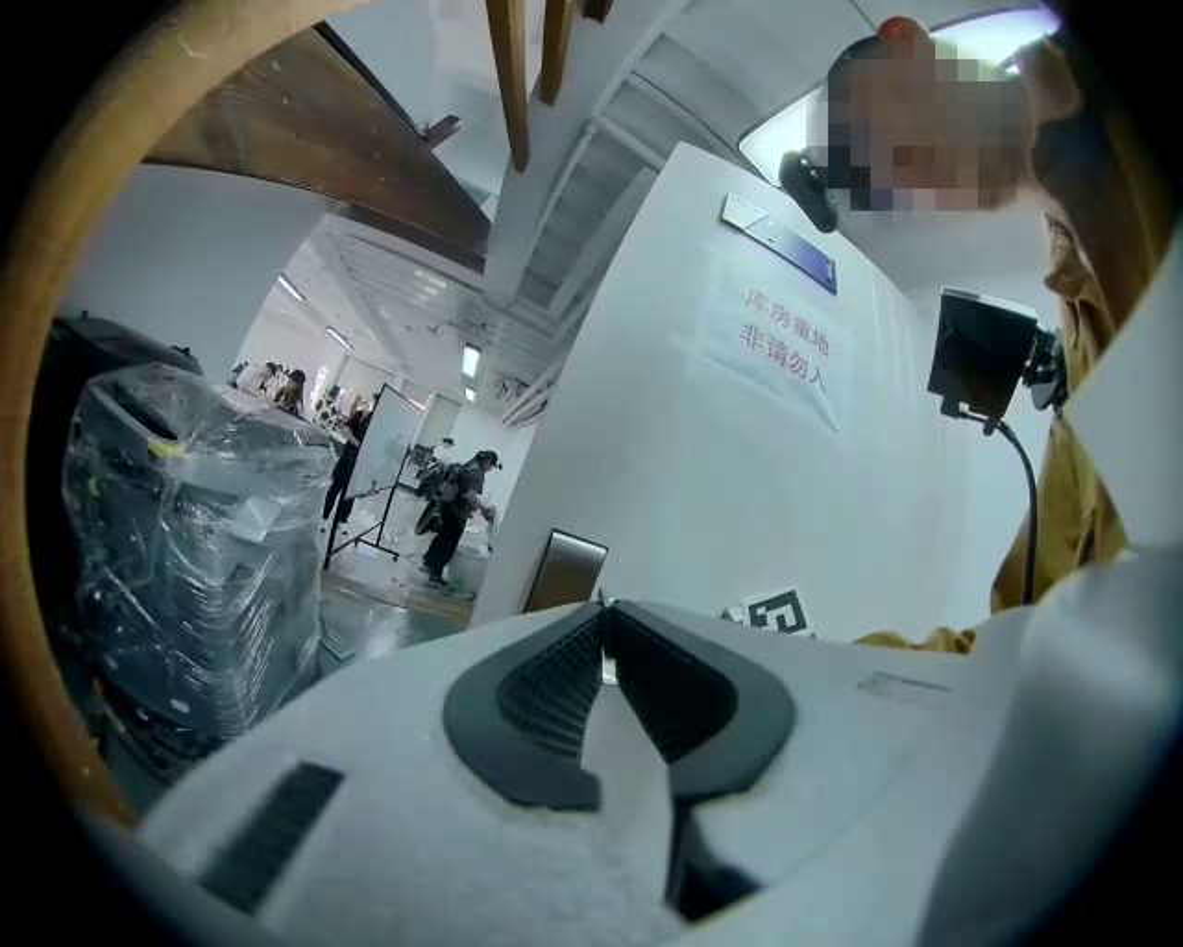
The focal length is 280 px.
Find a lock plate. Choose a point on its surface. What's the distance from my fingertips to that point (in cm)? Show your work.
Where the fingertips would meet: pixel (614, 596), depth ≈ 11.0 cm
Lock plate: pixel (564, 568), depth ≈ 30.4 cm
Ahead = object depth − fingertip depth = 30.4 − 11.0 = 19.4 cm
Right of the fingertips ≈ -4.3 cm
Down from the fingertips ≈ 6.1 cm
Total distance = √(ahead² + right² + down²) = √(19.4² + (-4.3)² + 6.1²) = 20.8 cm
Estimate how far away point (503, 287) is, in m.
1.598
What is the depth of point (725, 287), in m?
0.362
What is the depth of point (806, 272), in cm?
39.0
